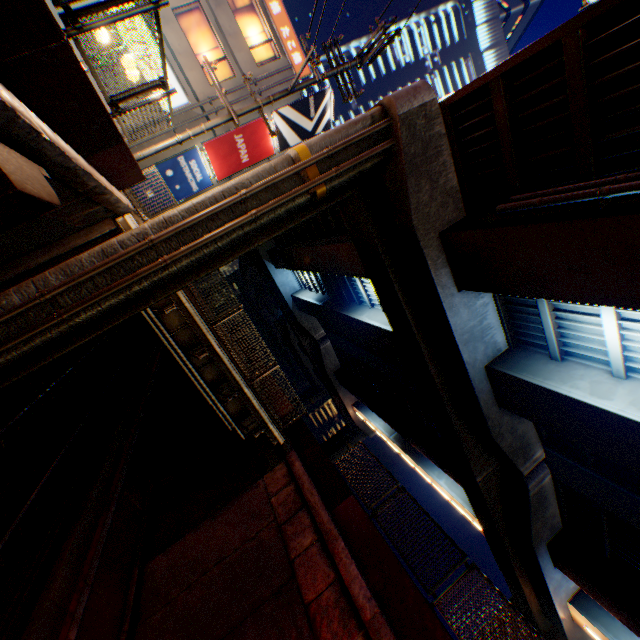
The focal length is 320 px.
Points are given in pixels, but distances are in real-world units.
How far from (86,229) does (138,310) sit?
309cm

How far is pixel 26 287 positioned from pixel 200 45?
17.8m

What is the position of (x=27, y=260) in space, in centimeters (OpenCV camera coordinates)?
(-826, -168, 904)

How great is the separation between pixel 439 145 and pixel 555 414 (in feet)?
30.5

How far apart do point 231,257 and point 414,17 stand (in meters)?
63.2

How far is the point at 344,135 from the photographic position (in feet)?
30.0

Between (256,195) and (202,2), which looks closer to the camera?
(256,195)

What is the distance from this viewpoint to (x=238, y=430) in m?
13.9

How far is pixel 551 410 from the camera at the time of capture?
10.4 metres

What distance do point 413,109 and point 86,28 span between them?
816 cm

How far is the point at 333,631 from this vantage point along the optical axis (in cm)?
667

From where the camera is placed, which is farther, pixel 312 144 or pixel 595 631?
pixel 595 631

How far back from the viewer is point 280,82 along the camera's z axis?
731 inches

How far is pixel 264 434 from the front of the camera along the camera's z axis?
45.8 feet

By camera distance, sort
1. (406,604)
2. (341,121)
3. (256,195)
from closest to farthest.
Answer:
(406,604)
(256,195)
(341,121)

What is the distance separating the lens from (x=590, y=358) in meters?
10.0

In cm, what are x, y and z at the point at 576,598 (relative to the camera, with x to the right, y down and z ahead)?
(1410, 1531, 1759)

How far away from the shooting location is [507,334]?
1204cm

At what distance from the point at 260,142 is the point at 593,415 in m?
21.4

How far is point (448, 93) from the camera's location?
179 feet

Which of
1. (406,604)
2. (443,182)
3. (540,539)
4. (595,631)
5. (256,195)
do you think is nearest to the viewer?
(406,604)

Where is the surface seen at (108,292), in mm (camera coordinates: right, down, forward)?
(-4957, -645, 7500)

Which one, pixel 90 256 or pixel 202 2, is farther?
pixel 202 2
